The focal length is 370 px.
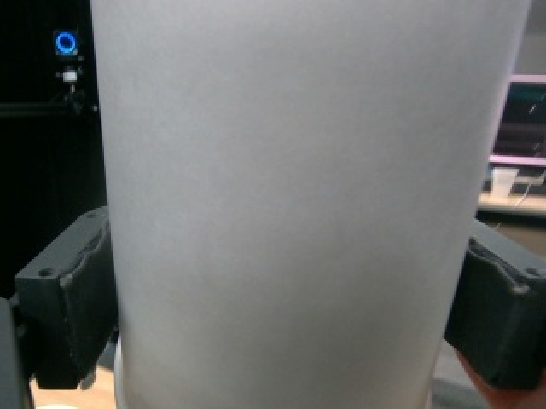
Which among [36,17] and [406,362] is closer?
[406,362]

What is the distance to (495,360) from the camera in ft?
0.242

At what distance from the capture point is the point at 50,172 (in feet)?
3.874

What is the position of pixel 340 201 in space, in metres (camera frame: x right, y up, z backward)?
(0.009, 0.000, -0.051)

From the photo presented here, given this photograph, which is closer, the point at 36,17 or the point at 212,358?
the point at 212,358

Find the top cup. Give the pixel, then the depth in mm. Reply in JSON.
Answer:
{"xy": [306, 205], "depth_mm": 50}

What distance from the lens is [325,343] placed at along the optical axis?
0.192 feet

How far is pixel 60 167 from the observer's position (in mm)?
1211

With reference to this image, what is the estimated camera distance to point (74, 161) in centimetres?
122.8

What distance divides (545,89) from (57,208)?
6.295ft

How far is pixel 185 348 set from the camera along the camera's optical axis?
2.42 inches

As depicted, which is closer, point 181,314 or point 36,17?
point 181,314

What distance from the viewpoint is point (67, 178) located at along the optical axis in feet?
4.043

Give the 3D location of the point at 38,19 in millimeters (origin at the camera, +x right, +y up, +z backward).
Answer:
(-738, 584, -1095)

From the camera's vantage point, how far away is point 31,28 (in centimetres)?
108.4

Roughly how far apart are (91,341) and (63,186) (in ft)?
4.458

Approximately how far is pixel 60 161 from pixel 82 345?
4.403 ft
